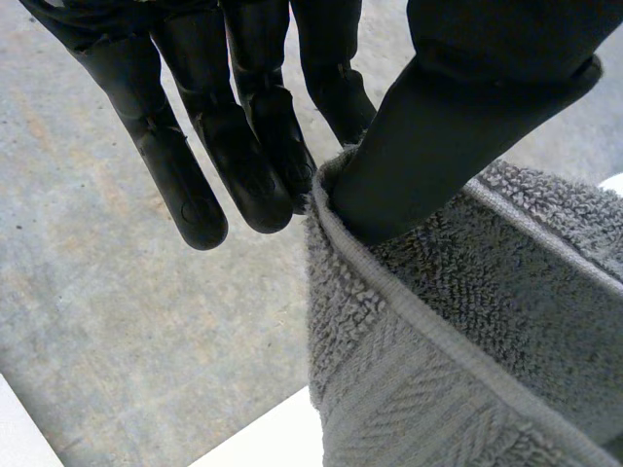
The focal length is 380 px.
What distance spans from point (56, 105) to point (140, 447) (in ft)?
1.855

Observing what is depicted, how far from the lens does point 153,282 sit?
628mm

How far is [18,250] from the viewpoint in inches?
22.89

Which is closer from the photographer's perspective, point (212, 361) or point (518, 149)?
point (212, 361)

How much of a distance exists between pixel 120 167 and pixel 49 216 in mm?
130

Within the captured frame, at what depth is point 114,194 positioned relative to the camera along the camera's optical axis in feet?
2.019

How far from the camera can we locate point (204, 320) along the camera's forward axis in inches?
25.44

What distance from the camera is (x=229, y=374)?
654mm

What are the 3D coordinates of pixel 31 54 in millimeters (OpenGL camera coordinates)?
(-439, 285, -592)

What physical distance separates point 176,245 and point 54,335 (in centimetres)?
22.8

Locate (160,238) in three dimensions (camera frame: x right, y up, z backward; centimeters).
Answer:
(-25.2, -0.4, -63.1)

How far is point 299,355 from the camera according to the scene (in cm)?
68.3

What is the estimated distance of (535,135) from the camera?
81.4 cm

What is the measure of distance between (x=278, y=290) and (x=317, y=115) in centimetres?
32.7

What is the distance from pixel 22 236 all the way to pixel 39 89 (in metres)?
0.231

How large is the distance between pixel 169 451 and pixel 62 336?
0.841ft

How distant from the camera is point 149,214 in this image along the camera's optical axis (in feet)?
2.060

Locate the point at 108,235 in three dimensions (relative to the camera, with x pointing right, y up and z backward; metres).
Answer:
(-0.328, 0.001, -0.612)

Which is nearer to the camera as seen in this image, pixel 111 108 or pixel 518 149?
pixel 111 108

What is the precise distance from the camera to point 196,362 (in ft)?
2.105
